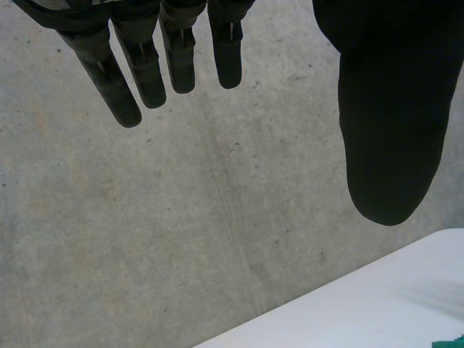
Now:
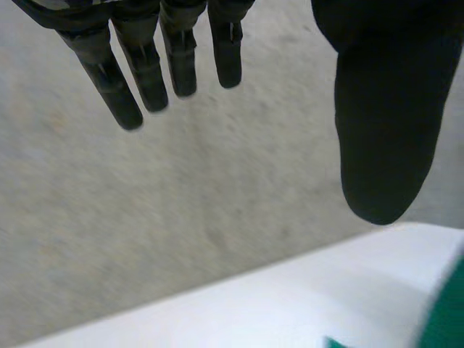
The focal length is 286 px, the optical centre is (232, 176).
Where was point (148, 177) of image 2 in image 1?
[191, 223]
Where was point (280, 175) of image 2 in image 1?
[309, 202]
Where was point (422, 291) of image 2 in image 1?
out of view
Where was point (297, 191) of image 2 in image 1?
[328, 215]
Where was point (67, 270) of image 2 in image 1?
[131, 316]
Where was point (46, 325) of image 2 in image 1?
out of view
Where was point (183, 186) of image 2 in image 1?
[223, 226]
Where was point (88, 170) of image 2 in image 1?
[139, 223]
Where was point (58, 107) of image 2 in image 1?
[109, 174]
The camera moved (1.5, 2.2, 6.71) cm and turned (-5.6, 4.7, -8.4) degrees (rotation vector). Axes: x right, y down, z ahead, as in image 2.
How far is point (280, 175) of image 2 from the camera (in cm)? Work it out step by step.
Same point in image 1: (309, 202)
Lens distortion: small
Without the rotation = (309, 202) rotated by (5.6, -4.7, 8.4) degrees = (282, 183)
Parallax in y = 183 - 175 = 8 px, too small to triangulate
Depth by eye ≈ 73.1 cm
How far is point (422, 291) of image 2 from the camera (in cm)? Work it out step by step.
Same point in image 1: out of view, so can't triangulate
Depth by eye ≈ 49.2 cm
